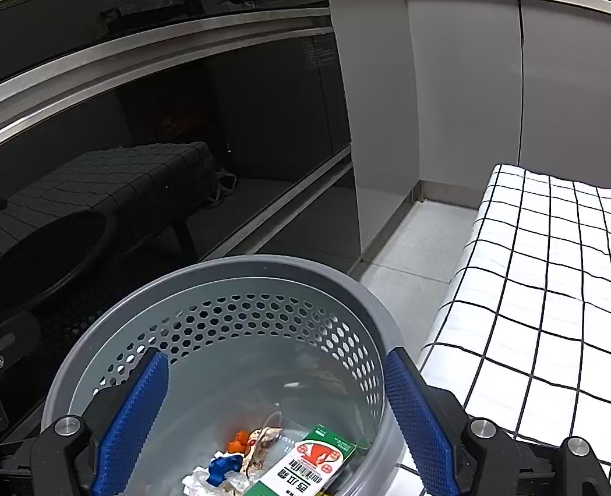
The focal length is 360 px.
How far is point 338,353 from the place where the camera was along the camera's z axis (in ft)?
1.01

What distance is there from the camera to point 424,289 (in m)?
0.90

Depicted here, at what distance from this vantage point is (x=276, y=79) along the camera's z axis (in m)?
0.50

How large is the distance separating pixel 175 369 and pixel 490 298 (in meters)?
0.30

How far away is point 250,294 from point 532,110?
101.1 cm

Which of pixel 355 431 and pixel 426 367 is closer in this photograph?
pixel 426 367

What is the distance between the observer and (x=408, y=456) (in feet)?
0.56

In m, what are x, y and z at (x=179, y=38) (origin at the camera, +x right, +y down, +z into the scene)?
(-0.139, -0.247, 0.346)

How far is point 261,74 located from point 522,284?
1.389 feet

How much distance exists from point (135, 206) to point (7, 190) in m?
0.15

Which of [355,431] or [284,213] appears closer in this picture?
[355,431]

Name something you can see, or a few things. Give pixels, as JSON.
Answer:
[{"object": "checked cloth", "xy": [593, 293]}]

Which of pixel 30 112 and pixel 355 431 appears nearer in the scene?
pixel 30 112

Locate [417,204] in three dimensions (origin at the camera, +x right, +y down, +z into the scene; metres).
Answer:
(0.403, -0.160, 1.242)

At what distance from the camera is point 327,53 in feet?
1.94

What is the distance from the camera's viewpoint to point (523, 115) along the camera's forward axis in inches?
34.70

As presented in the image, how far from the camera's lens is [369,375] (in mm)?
255

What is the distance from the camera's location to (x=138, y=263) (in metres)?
0.38
